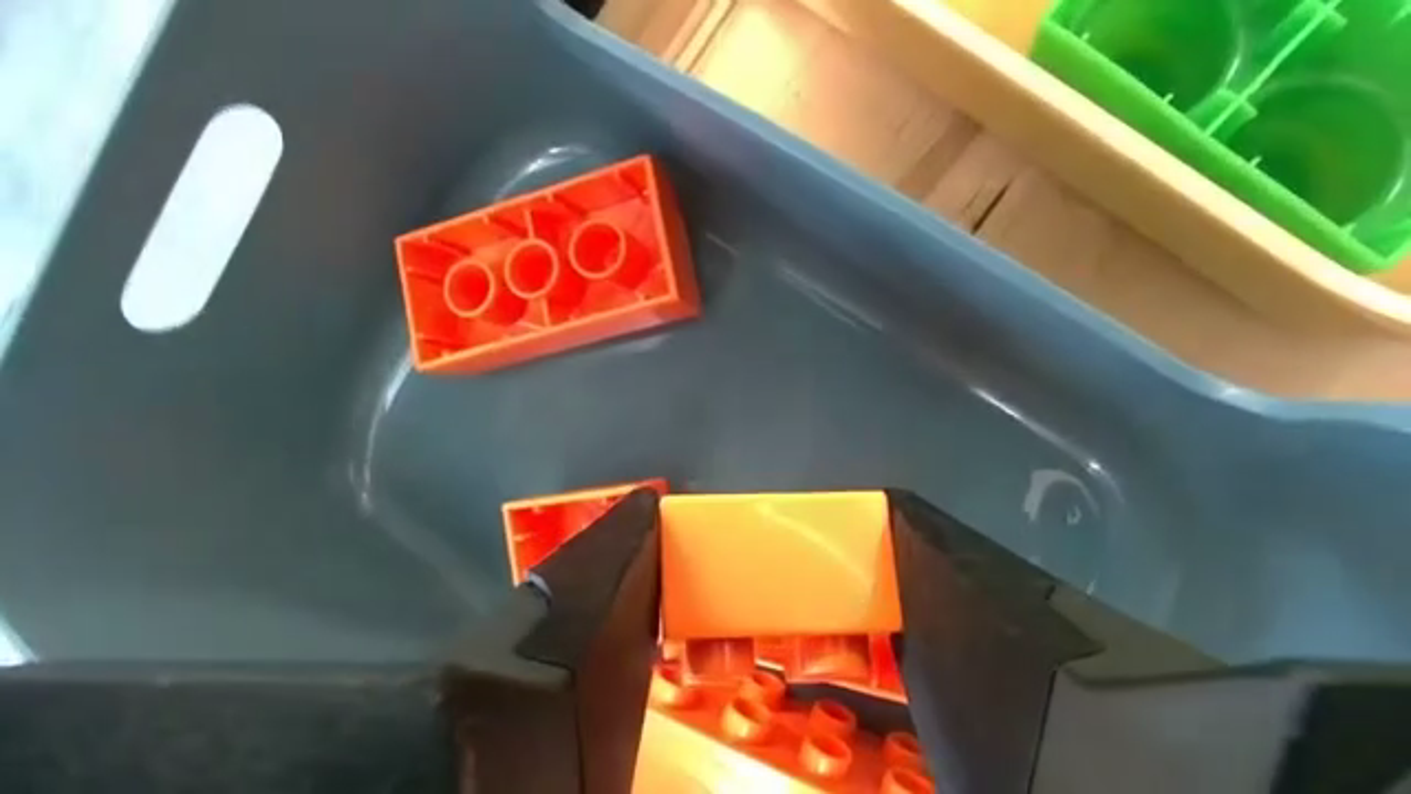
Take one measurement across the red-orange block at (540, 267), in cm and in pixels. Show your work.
Real size ≈ 3.5 cm
Endpoints: (522, 196), (562, 350)
Apparent size = √((562 - 522)² + (350 - 196)²) = 159 px
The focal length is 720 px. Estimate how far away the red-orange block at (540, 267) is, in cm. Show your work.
Distance from the camera = focal length × real size / apparent size = 720 × 3.5 / 159 = 15.8 cm
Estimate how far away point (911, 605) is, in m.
0.088
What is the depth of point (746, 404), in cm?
16.5
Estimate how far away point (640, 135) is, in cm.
15.7
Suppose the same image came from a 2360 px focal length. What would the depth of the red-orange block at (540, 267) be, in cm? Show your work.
Distance from the camera = focal length × real size / apparent size = 2360 × 3.5 / 159 = 51.9 cm
